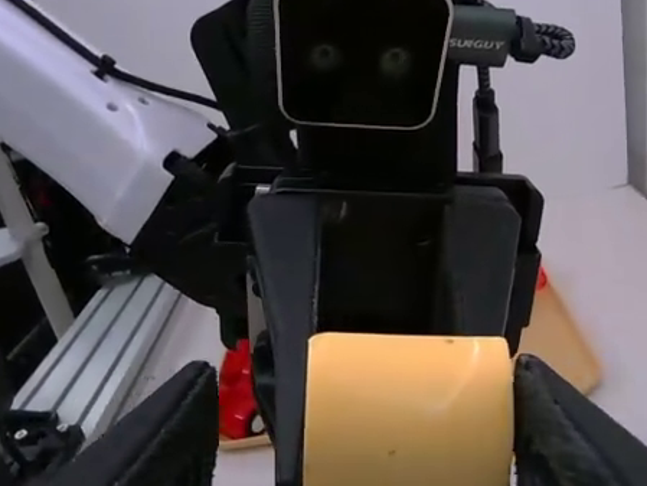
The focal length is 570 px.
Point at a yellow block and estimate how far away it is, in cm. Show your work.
Position in the image: (408, 420)
Edge pixels: (304, 426), (513, 426)
Size in the image = 513 - 304 = 209 px
Physical size: about 3.2 cm
Depth = focal length * physical size / size in the image = 570 * 3.2 / 209 = 8.7 cm
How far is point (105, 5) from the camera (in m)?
0.762
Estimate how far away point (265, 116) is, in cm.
24.5
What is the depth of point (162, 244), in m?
0.260
